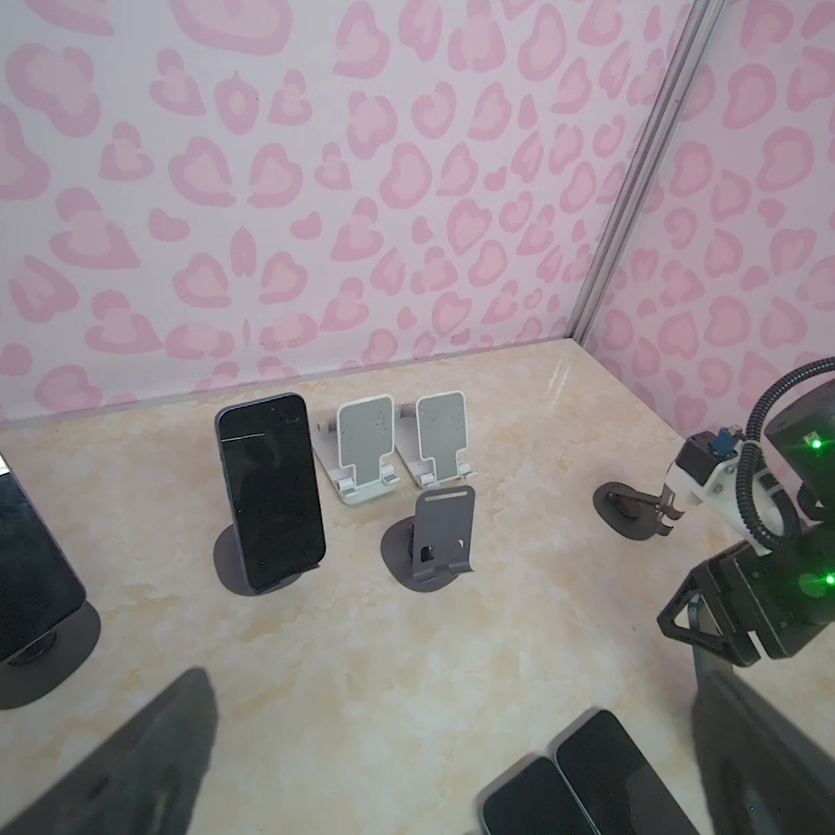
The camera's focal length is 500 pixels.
(1) How far to the left or right of where the gripper is pointing is the dark round-based phone stand @ (x=19, y=680)? Use centimeters. Count right as positive.
Solution: -30.7
(2) sideways and vertical correction to aim the gripper at the black phone @ (x=643, y=823)? Use centimeters. Use signs: + is right and up.
Solution: 14.7, -34.1
(3) if the hand moves 9 centimeters straight ahead, does it still fall short of the dark round-based phone stand @ (x=19, y=680)
Return a boolean.
Solution: True
